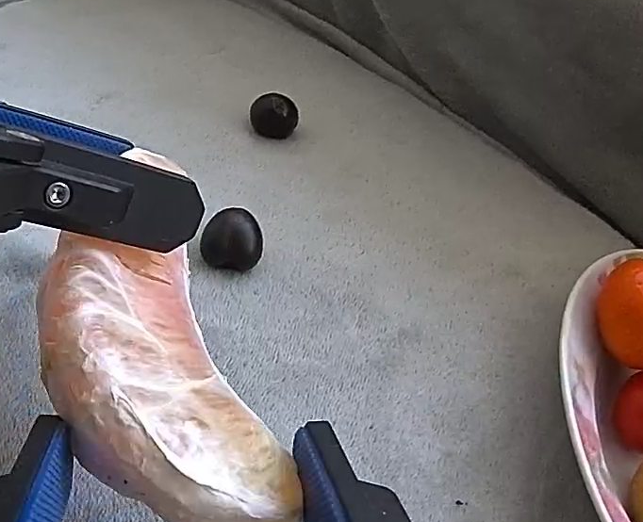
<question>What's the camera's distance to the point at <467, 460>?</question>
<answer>approximately 18.6 centimeters</answer>
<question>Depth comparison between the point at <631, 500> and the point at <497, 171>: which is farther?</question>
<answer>the point at <497, 171></answer>
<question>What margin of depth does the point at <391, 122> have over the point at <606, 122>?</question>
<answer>approximately 4.9 centimeters</answer>
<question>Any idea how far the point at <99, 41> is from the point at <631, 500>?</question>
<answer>approximately 37.9 centimeters</answer>
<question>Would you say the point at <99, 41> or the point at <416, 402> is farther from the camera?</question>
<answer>the point at <99, 41></answer>
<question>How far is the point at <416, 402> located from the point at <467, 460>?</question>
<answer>approximately 2.8 centimeters</answer>
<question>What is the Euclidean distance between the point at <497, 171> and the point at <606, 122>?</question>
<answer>approximately 7.0 centimeters</answer>
